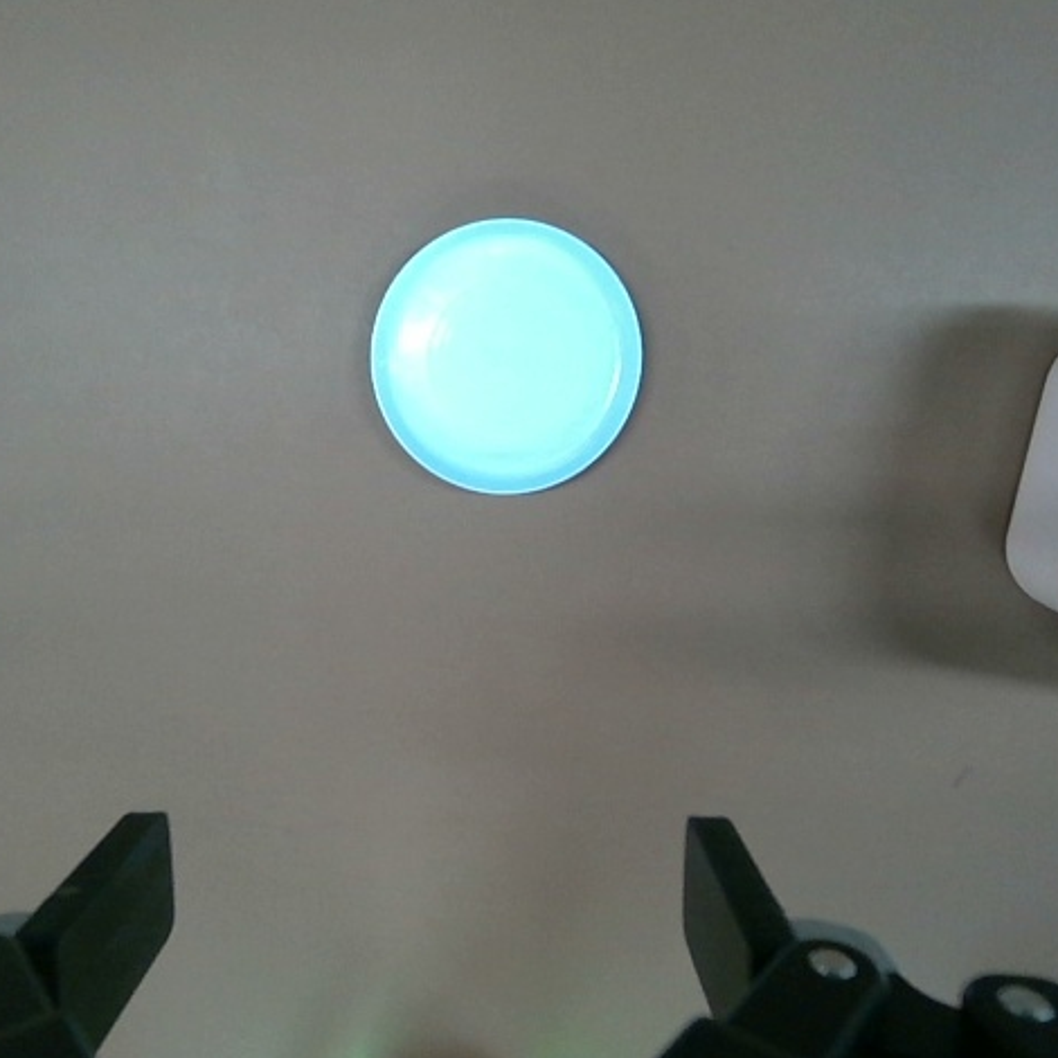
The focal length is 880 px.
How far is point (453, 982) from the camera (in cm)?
69.3
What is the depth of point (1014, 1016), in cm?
9.4
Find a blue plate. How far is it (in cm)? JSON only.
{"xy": [507, 329], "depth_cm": 60.0}
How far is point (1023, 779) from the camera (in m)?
0.64
